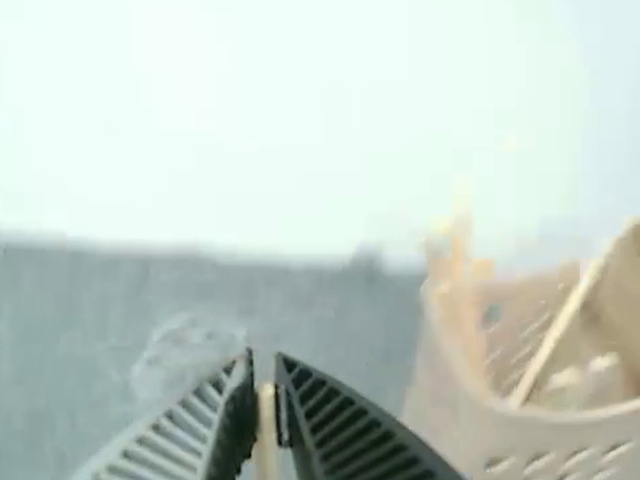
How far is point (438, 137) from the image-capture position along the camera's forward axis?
44.3 cm

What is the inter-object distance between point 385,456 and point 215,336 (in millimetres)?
339

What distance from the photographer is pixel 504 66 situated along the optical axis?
412 millimetres

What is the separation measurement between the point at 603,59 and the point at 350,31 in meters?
0.17

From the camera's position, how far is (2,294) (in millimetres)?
438

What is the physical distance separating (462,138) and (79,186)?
0.29 meters

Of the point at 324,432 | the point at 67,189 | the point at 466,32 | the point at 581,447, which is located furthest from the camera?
the point at 67,189

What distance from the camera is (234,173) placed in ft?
1.52

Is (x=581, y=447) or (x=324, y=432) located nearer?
(x=324, y=432)

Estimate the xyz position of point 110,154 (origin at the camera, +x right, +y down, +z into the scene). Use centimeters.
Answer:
(-15.7, -6.4, 45.6)

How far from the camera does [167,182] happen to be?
46.9 centimetres

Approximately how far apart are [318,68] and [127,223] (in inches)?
7.99

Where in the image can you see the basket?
(536, 384)

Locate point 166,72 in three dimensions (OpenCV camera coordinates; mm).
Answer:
(-105, -114, 419)

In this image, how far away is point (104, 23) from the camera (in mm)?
400

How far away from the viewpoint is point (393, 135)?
1.452ft

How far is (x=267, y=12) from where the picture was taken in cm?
39.4

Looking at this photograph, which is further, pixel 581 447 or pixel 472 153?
pixel 472 153
